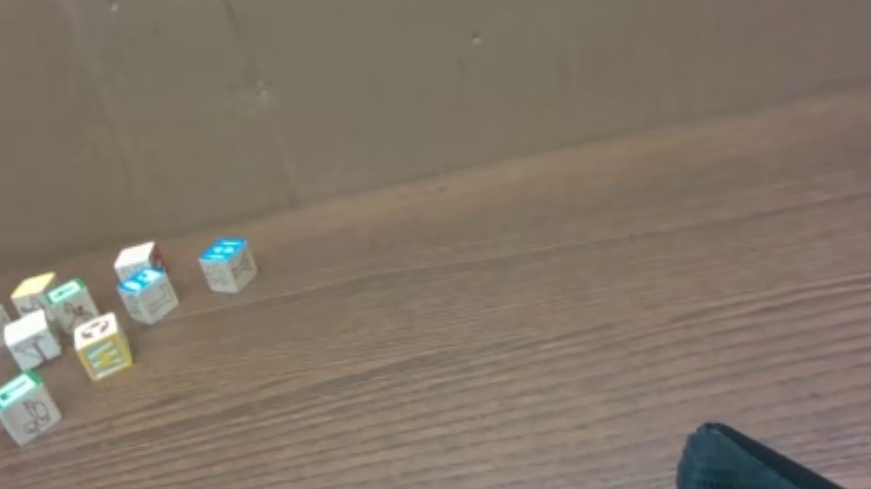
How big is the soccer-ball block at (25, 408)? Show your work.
Actual size ≈ 3.8 cm
Endpoints: (8, 381), (40, 432)
Apparent size = √((40 - 8)² + (432 - 381)²) = 60 px
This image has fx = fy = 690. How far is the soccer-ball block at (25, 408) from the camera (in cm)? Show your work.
Distance = focal length · actual size / apparent size = 690 · 3.8 / 60 = 43.7 cm
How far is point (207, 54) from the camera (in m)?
0.605
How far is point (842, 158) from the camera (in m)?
0.471
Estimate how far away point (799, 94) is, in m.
0.567
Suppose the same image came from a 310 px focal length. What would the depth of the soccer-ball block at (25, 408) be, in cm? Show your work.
Distance = focal length · actual size / apparent size = 310 · 3.8 / 60 = 19.6 cm
